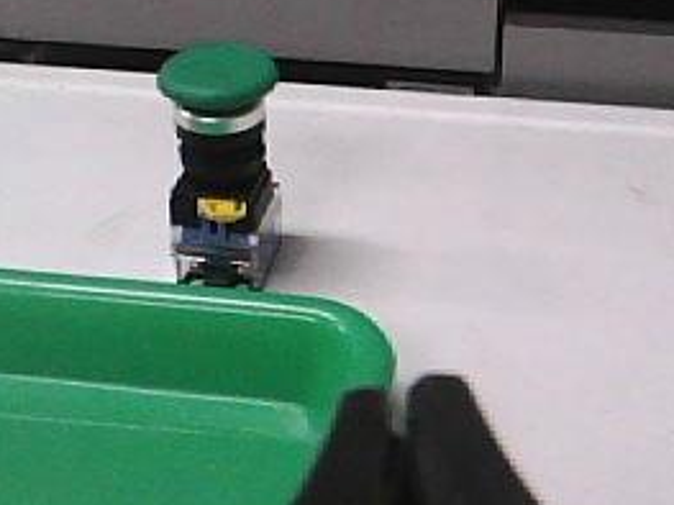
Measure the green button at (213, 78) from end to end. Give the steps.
Actual size ≈ 3.6 cm
Opposite edges: (159, 84), (274, 73)
Size in pixels = √((274 − 159)² + (84 − 73)²) = 116 px
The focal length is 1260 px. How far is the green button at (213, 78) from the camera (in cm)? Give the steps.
Depth = focal length × actual size ÷ size in pixels = 1260 × 3.6 ÷ 116 = 39.1 cm
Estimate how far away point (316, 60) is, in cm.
56.6
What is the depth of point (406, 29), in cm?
55.1
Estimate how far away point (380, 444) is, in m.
0.099
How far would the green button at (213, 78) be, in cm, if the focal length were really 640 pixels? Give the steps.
Depth = focal length × actual size ÷ size in pixels = 640 × 3.6 ÷ 116 = 19.9 cm
